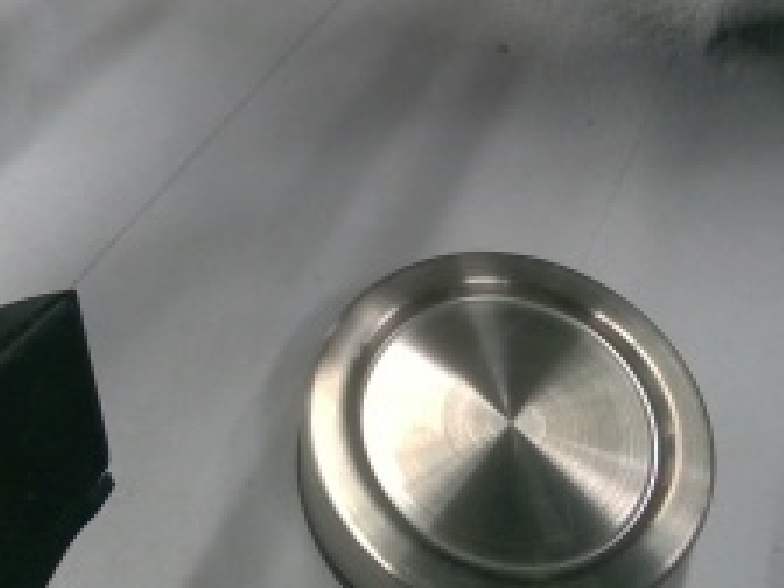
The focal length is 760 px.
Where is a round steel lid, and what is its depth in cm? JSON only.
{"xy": [509, 435], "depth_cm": 13.0}
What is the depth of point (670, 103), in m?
0.212
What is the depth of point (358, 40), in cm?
20.4
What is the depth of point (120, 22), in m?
0.194
